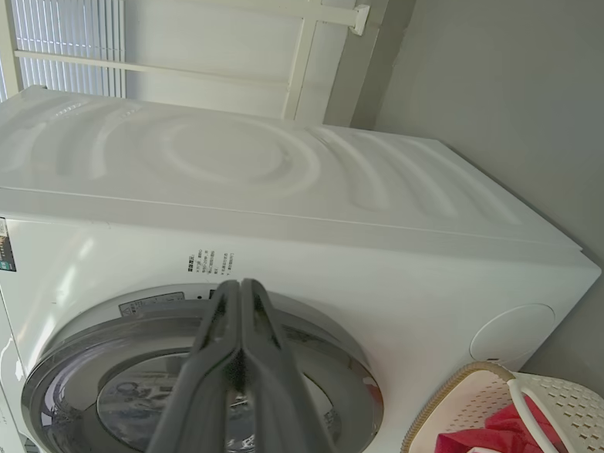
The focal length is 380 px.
depth of the surface at (379, 39) relative to the surface at (43, 201), how much more Estimated 76.2 centimeters.
For the log: distance between the surface at (184, 232) and the surface at (379, 39)? roughly 96.4 centimeters
Report the depth difference of the surface at (396, 117) with respect to the surface at (184, 232). Around 72.5 centimeters, I think.
Along the viewing direction, how far away is the surface at (341, 294)? Depth: 44.8 centimeters.
